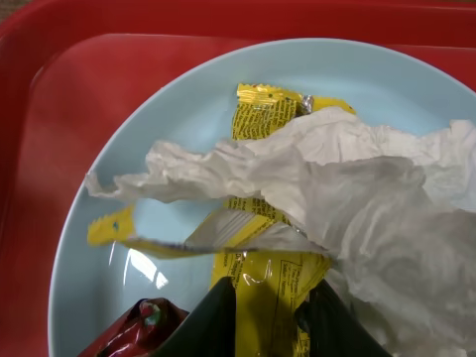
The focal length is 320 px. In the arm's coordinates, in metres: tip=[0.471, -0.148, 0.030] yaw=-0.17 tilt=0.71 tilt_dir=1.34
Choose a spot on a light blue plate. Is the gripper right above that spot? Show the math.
Light blue plate: at (404, 95)
Where the gripper would land: (271, 291)
Gap right in the image ≈ 0.056 m
Gap up in the image ≈ 0.078 m
Image right, in the arm's axes = (cos(yaw), sin(yaw)) = (cos(-0.17), sin(-0.17)) = (0.986, -0.169)
Image up, in the arm's axes = (-sin(yaw), cos(yaw)) = (0.169, 0.986)
Move = gap right × image right + gap up × image up = 0.056 × (0.986, -0.169) + 0.078 × (0.169, 0.986) = (0.068, 0.067) m
Goal = tip + move = (0.471, -0.148) + (0.068, 0.067) = (0.539, -0.081) m
Distance to move = √(0.068² + 0.067²) = 0.095 m
Lined up (within 0.02 m)? 0.095 ≥ 0.02, so no
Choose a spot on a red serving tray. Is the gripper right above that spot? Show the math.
Red serving tray: at (61, 77)
Where the gripper would land: (271, 291)
Gap right in the image ≈ -0.094 m
Gap up in the image ≈ 0.088 m
Image right, in the arm's axes = (cos(yaw), sin(yaw)) = (cos(-0.17), sin(-0.17)) = (0.986, -0.169)
Image up, in the arm's axes = (-sin(yaw), cos(yaw)) = (0.169, 0.986)
Move = gap right × image right + gap up × image up = -0.094 × (0.986, -0.169) + 0.088 × (0.169, 0.986) = (-0.078, 0.103) m
Goal = tip + move = (0.471, -0.148) + (-0.078, 0.103) = (0.393, -0.045) m
Distance to move = √((-0.078)² + 0.103²) = 0.129 m
Lined up (within 0.02 m)? 0.129 ≥ 0.02, so no
